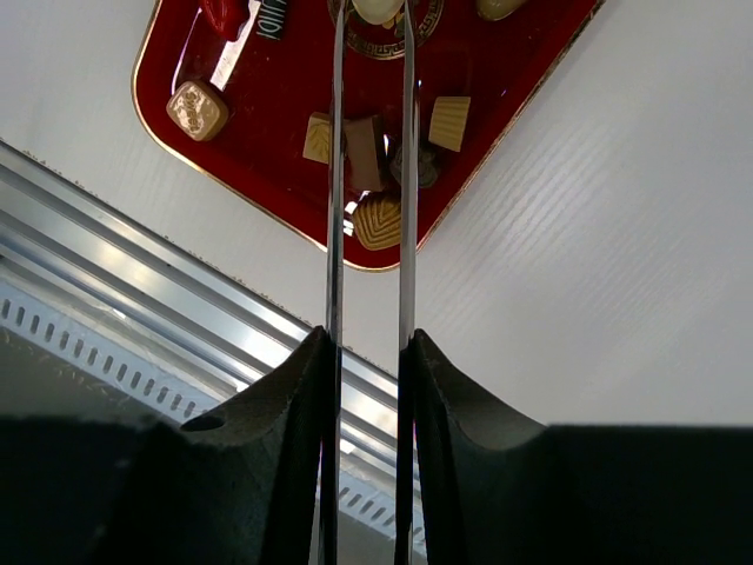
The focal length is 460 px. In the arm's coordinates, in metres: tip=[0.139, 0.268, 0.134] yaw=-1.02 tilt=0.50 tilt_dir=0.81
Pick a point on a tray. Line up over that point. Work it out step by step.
Tray: at (273, 82)
Spot straight below the gripper: (399, 242)
Gap right in the picture ≈ -0.067 m
Gap up in the picture ≈ 0.078 m
Picture right, in the arm's axes = (cos(yaw), sin(yaw)) = (cos(-1.02), sin(-1.02)) = (0.523, -0.852)
Picture up, in the arm's axes = (-sin(yaw), cos(yaw)) = (0.852, 0.523)
Move = gap right · picture right + gap up · picture up = -0.067 · (0.523, -0.852) + 0.078 · (0.852, 0.523) = (0.031, 0.098) m
New position = tip + move = (0.139, 0.268) + (0.031, 0.098) = (0.170, 0.366) m
Length of the move = √(0.031² + 0.098²) = 0.103 m
Lined up before moving (within 0.02 m)? 0.103 ≥ 0.02, so no
